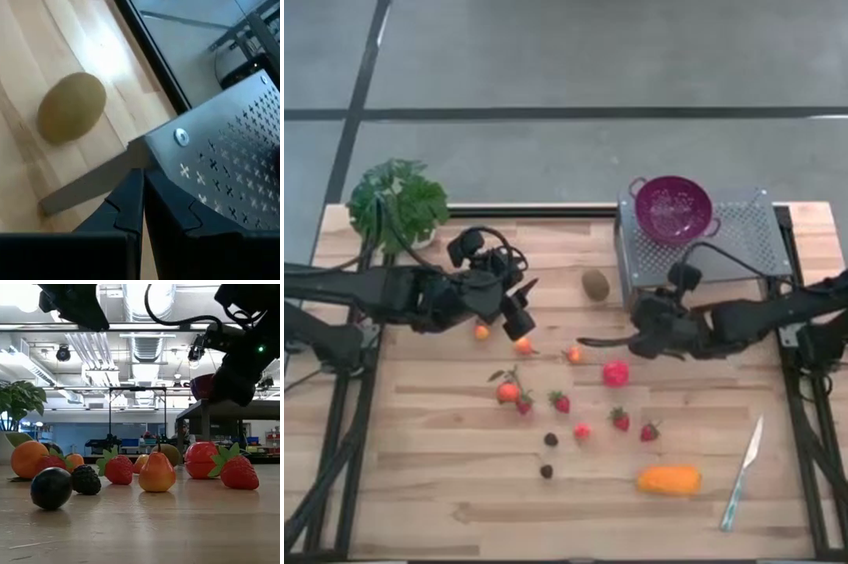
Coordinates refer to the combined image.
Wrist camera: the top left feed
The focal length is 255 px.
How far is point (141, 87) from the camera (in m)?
0.354
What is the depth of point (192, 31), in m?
2.775
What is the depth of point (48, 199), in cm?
20.1
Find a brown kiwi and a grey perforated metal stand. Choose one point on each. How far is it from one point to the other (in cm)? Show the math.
Brown kiwi: at (71, 106), depth: about 21.4 cm
Grey perforated metal stand: at (227, 179), depth: about 13.3 cm
Offset across the image: about 10.9 cm
Depth offset = 21.4 - 13.3 = 8.1 cm
Total distance = sqrt(offset across the image^2 + depth offset^2) = sqrt(10.9^2 + 8.1^2) = 13.6 cm
